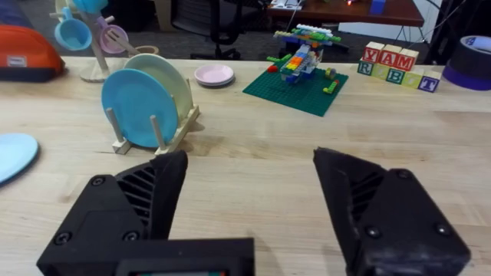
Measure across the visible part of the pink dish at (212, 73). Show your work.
Real span ≈ 7.9 cm
Opposite edges: (194, 74), (233, 74)
Span in the image = 233 − 194 = 39 px
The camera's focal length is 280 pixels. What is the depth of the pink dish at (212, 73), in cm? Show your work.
Depth = focal length × real span / span in the image = 280 × 7.9 / 39 = 56.7 cm
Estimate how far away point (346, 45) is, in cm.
284.3
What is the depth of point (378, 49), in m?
0.551
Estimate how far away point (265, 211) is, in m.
0.334
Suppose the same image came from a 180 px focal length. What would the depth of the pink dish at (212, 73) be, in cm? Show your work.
Depth = focal length × real span / span in the image = 180 × 7.9 / 39 = 36.5 cm
